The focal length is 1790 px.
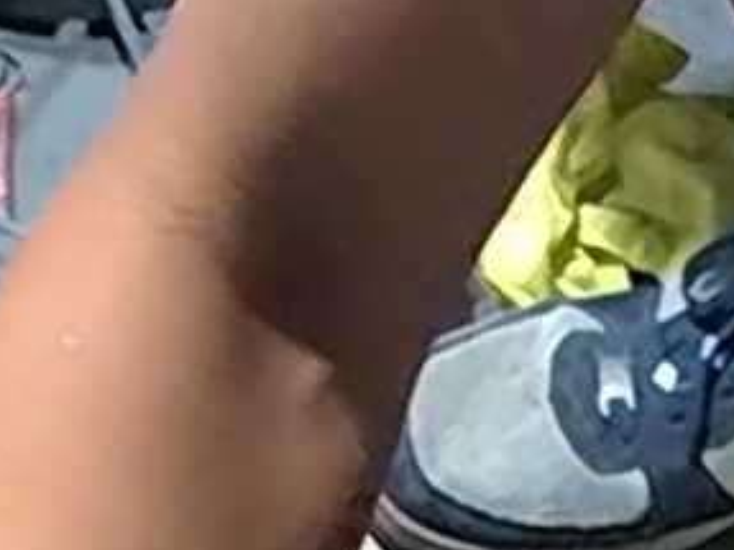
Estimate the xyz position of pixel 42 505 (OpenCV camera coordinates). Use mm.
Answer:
(-54, 39, 297)

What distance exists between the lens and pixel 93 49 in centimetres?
73.8

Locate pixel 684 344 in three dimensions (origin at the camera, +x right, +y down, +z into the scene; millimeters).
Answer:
(104, 23, 598)

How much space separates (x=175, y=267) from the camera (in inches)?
11.93

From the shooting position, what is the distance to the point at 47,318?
30.5cm

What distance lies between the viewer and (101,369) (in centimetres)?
30.1

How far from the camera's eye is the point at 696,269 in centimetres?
61.4

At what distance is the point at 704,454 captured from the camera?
581 mm

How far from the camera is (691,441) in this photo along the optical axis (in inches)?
22.77

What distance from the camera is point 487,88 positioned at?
0.295 m

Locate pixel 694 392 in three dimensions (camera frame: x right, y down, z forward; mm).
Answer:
(104, 38, 580)

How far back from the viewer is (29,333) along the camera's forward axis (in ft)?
1.000

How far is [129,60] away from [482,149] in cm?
46.1
